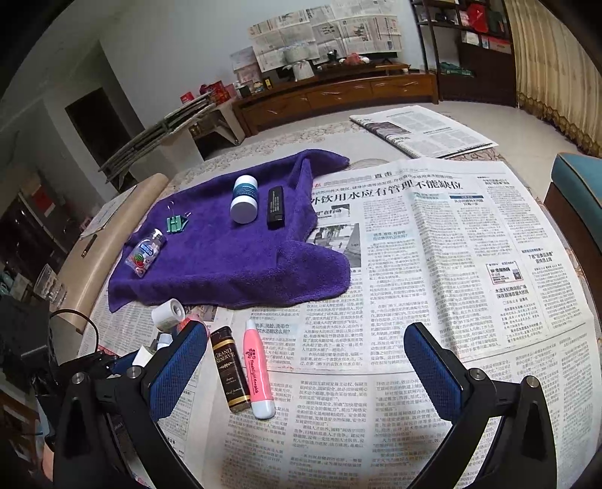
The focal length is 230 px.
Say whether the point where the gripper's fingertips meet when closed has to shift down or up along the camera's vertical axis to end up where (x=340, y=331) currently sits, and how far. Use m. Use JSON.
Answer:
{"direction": "down", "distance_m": 0.024}

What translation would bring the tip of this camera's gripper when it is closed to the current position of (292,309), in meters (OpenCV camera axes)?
(-0.013, 0.011, 0.077)

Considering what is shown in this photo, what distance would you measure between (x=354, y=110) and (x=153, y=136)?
5.170 feet

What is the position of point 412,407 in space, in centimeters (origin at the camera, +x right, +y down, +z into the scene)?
(7.5, 10.5, 12.4)

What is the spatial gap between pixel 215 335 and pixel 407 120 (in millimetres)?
513

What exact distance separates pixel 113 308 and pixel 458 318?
1.563 feet

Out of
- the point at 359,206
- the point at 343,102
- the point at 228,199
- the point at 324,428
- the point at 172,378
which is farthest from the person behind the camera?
the point at 343,102

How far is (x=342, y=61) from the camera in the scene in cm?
138.6

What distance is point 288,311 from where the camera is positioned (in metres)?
0.206

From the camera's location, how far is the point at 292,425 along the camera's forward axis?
140 mm

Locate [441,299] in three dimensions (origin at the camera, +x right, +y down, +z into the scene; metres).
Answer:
(0.112, 0.035, 0.166)

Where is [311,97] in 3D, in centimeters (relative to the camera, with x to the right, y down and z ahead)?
(5.3, -137.0, 165.2)

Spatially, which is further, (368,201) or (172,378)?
(368,201)

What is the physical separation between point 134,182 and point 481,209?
2.186 metres

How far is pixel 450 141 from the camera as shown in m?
0.303

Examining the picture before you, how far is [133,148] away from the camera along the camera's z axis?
1.111m

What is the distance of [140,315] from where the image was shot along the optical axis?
262mm

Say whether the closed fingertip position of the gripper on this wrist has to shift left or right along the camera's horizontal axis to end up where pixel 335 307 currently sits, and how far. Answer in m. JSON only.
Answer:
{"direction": "right", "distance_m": 0.024}

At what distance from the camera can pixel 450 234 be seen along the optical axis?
20.1 centimetres

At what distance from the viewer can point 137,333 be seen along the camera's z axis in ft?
0.798

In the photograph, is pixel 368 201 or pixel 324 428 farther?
pixel 368 201

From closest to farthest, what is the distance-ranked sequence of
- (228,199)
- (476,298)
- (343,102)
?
1. (476,298)
2. (228,199)
3. (343,102)

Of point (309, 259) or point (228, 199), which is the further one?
point (228, 199)

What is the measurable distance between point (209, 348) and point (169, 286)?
0.087 meters

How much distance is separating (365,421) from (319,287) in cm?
12.1

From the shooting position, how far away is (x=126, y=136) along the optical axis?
8.997ft

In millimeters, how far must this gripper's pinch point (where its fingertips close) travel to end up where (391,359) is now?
78
